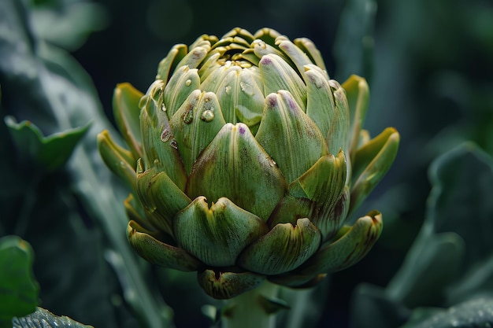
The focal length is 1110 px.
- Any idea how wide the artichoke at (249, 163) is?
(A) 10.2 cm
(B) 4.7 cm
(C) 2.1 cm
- A
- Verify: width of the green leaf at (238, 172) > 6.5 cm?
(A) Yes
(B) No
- B
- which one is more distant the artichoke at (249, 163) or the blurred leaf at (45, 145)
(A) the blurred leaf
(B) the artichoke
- A
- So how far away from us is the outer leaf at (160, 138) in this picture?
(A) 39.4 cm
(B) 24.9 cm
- A
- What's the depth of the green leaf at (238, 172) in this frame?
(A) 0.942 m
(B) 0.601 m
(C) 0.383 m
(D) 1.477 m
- C
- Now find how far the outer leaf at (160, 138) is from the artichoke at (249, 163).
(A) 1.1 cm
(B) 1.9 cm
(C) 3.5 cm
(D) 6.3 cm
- C
